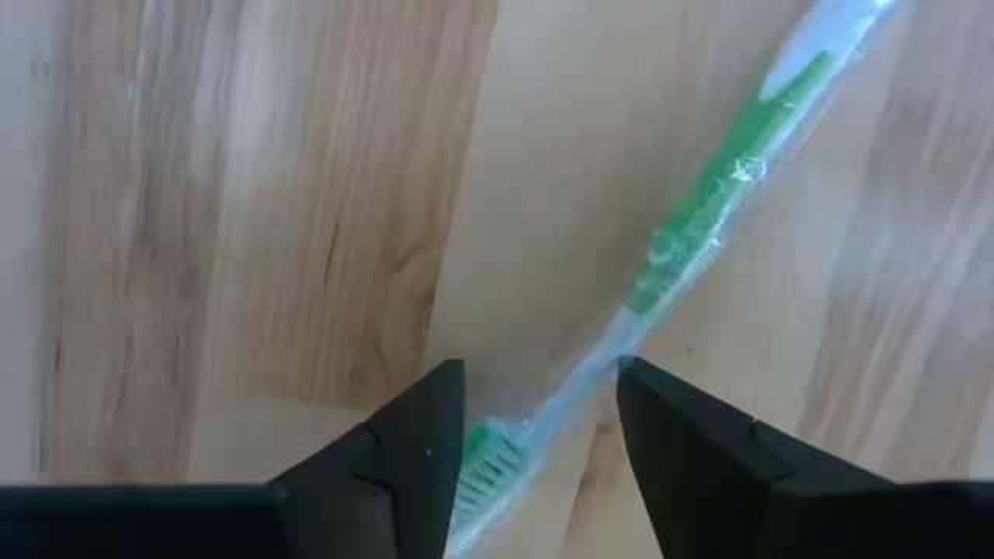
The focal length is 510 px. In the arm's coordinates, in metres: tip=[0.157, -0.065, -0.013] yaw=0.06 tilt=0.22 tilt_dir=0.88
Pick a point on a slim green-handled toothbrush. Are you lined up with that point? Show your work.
Slim green-handled toothbrush: pixel (505, 447)
Going straight down, the gripper lands at: (542, 366)
Error right in the image ~ -0.009 m
Error up in the image ~ -0.018 m
Image right, in the arm's axes = (cos(yaw), sin(yaw)) = (cos(0.06), sin(0.06)) = (0.998, 0.060)
Image up, in the arm's axes = (-sin(yaw), cos(yaw)) = (-0.060, 0.998)
Move = error right * image right + error up * image up = -0.009 * (0.998, 0.060) + (-0.018) * (-0.060, 0.998) = (-0.008, -0.019) m
Goal = tip + move = (0.157, -0.065) + (-0.008, -0.019) = (0.149, -0.084) m
Length of the move = sqrt((-0.008)**2 + (-0.019)**2) = 0.021 m
Lined up (within 0.02 m)? 0.021 >= 0.02, so no
